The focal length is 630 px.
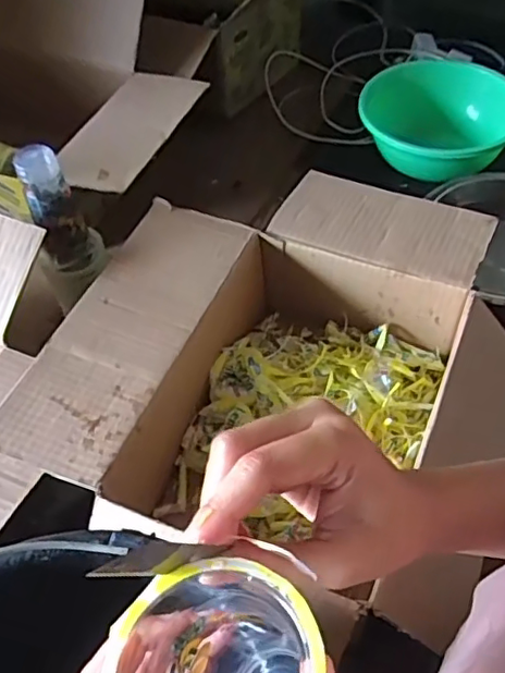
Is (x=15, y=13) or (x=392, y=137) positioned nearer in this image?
(x=392, y=137)

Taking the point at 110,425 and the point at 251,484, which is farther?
the point at 110,425

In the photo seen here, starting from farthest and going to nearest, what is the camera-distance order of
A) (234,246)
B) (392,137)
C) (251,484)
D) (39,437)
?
(392,137)
(234,246)
(39,437)
(251,484)

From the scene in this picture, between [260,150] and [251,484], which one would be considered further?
[260,150]

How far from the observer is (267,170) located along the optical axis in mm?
987

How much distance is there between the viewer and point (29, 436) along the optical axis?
1.795ft

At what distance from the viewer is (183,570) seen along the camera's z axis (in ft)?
0.693

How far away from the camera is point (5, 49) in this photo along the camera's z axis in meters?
0.998

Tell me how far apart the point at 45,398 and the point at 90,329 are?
0.275 feet

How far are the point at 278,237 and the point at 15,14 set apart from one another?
57.8 cm

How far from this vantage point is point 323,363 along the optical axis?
670mm

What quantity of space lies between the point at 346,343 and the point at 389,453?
0.144 meters

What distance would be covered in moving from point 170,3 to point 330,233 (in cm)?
55.7

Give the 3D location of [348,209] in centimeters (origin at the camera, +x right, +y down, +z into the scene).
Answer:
(11.0, -13.8, 72.1)

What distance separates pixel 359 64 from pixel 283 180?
0.329m

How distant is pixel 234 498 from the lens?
21.3cm

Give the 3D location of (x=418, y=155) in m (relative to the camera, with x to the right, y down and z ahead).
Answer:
(0.230, -0.243, 0.879)

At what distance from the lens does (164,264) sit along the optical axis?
66.8 centimetres

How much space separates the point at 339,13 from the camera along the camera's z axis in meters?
1.226

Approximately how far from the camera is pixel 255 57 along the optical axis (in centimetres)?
105.5

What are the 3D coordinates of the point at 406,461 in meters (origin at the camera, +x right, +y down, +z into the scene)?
(0.158, 0.128, 0.620)

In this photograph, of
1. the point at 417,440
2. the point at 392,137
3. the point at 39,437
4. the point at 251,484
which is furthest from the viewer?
the point at 392,137

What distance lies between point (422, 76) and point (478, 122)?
4.25 inches
